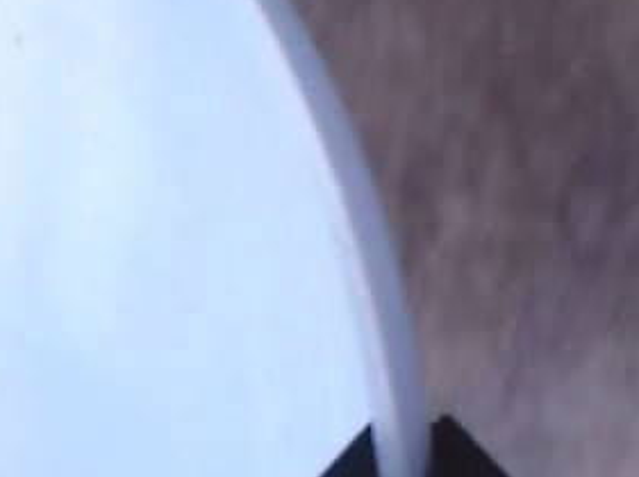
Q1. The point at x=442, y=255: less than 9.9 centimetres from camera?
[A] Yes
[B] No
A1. [B]

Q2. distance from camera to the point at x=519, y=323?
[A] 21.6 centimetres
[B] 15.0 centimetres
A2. [A]

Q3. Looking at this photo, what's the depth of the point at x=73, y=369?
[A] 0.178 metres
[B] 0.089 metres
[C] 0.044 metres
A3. [A]

